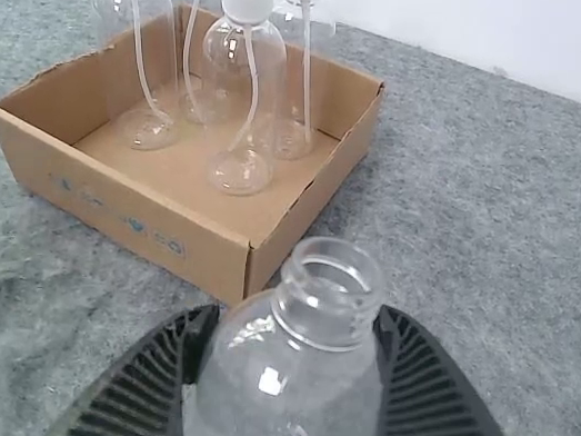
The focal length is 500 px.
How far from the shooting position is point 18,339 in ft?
0.741

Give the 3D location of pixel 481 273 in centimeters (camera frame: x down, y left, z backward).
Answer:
(3.1, -10.7, -28.2)

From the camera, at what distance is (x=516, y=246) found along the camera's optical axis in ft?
0.979

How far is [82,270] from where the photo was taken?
9.98 inches

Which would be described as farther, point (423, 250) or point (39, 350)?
point (423, 250)

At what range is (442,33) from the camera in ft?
1.414

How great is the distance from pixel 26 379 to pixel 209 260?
9.1 centimetres

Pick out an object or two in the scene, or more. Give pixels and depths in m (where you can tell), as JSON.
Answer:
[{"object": "pale wall", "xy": [506, 0], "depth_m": 0.393}, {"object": "clear bottle", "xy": [293, 389]}]

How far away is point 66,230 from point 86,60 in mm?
100

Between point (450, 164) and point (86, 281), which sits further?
point (450, 164)

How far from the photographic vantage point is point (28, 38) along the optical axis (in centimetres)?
38.7

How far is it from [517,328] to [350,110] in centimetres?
16.0

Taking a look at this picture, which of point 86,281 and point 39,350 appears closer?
point 39,350

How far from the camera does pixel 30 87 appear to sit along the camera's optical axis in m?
0.265

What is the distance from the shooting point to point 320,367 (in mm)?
113

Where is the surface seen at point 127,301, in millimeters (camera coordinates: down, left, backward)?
(41, 79, -244)

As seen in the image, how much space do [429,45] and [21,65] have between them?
0.330 meters

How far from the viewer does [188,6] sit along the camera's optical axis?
0.288m
